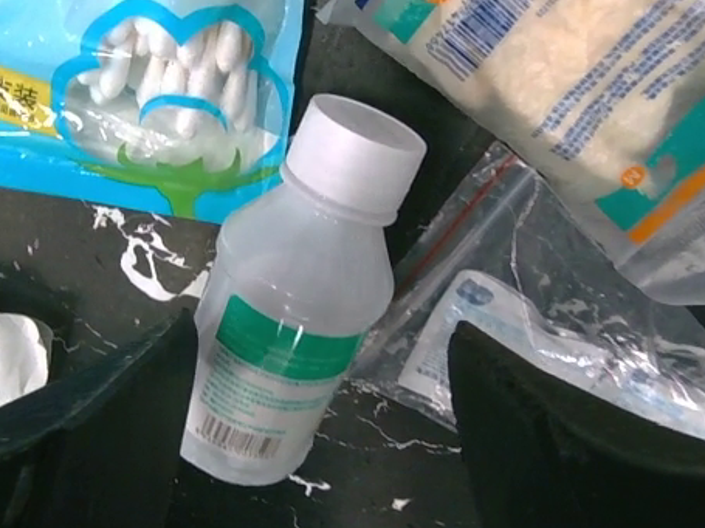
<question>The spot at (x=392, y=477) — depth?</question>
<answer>21.8cm from the camera.</answer>
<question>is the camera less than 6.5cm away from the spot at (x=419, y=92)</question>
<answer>No</answer>
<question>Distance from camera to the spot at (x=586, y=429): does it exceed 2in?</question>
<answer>Yes</answer>
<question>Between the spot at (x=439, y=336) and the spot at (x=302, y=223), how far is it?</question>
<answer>7.0cm</answer>
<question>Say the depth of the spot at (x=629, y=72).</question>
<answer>The camera is 13.1cm from the spot at (x=629, y=72).</answer>
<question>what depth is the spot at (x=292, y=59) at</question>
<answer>14.2cm or so.</answer>
